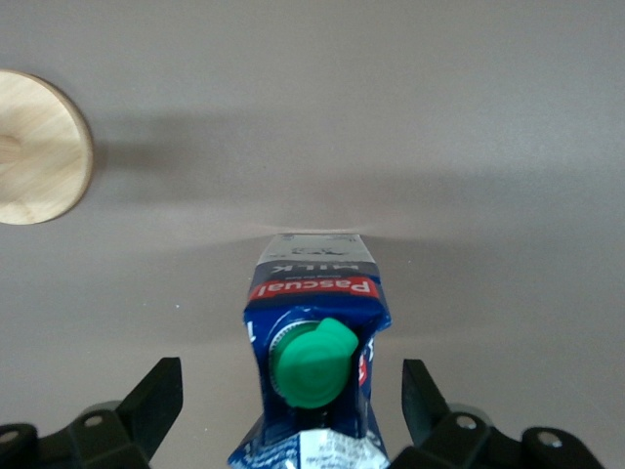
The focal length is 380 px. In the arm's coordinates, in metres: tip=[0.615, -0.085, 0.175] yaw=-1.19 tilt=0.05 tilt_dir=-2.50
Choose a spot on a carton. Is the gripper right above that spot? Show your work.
Carton: pixel (314, 342)
Spot straight below the gripper: (291, 381)
Gap right in the image ~ 0.010 m
Gap up in the image ~ 0.025 m
Image right, in the arm's axes = (cos(yaw), sin(yaw)) = (cos(-1.19), sin(-1.19)) = (0.372, -0.928)
Image up, in the arm's axes = (-sin(yaw), cos(yaw)) = (0.928, 0.372)
Move = gap right * image right + gap up * image up = 0.010 * (0.372, -0.928) + 0.025 * (0.928, 0.372) = (0.027, 0.000) m
Goal = tip + move = (0.615, -0.085) + (0.027, 0.000) = (0.642, -0.085) m
Distance to move = sqrt(0.027**2 + 0.000**2) = 0.027 m
Lined up (within 0.02 m)? 0.027 >= 0.02, so no
